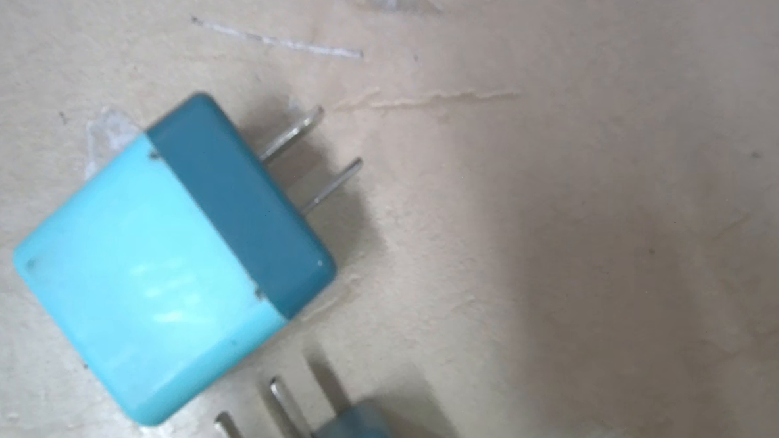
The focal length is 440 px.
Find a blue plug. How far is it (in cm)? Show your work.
Position in the image: (178, 260)
Endpoints: (130, 144), (277, 330)
Size in pixels = √((277 − 130)² + (330 − 144)²) = 237 px
Physical size ≈ 3.9 cm
Distance = focal length × physical size / size in pixels = 440 × 3.9 / 237 = 7.2 cm
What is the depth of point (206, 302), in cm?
7.5
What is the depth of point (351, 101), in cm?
10.6
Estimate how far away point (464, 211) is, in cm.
10.7
